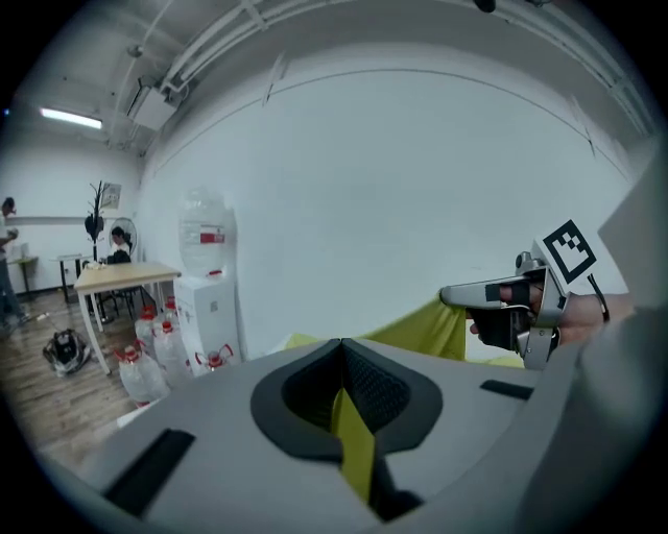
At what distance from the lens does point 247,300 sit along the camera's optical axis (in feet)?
2.877

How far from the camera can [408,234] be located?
597 mm

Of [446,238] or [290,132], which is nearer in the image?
[446,238]

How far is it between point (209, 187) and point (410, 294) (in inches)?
59.92

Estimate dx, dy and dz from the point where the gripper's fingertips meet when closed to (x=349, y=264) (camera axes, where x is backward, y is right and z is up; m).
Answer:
(-0.570, 0.053, 0.057)

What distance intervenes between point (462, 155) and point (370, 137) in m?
0.428

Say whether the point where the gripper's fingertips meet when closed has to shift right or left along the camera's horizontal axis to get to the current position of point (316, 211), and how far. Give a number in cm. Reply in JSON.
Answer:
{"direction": "left", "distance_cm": 9.4}

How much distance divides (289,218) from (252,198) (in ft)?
1.016

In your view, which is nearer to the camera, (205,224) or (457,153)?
(457,153)

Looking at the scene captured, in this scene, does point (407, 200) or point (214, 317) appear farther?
point (214, 317)

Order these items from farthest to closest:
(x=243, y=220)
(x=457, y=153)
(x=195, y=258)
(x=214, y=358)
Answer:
(x=243, y=220) → (x=195, y=258) → (x=214, y=358) → (x=457, y=153)

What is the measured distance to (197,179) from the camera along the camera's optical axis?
3.301 ft

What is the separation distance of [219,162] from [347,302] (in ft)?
4.422

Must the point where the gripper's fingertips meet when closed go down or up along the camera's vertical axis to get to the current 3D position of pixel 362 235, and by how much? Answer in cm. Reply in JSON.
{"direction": "up", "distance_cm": 18.1}

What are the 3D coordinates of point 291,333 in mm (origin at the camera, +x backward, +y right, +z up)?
(-800, -236, -371)

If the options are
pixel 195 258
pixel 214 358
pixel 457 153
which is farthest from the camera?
pixel 195 258

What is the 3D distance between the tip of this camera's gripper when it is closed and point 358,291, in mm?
576

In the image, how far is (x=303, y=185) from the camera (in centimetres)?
71.8

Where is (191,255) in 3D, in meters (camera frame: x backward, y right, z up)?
(-0.683, -0.785, 0.056)

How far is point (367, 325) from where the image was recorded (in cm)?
67.2

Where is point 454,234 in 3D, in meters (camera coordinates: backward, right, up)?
(-0.539, 0.481, 0.125)

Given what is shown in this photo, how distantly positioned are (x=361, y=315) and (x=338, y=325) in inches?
4.91

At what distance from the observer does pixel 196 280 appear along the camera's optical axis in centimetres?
71.6

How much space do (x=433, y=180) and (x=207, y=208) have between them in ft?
3.721

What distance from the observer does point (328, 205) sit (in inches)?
27.11

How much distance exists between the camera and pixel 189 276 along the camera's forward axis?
0.715 meters

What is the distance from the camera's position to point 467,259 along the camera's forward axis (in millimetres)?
530
